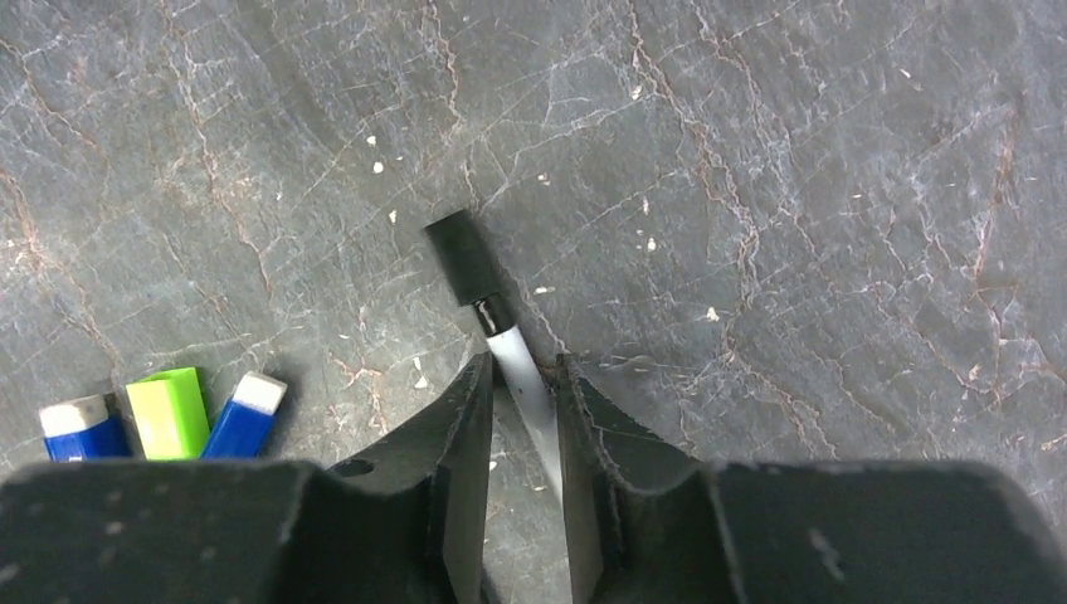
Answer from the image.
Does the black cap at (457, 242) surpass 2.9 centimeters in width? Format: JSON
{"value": false}
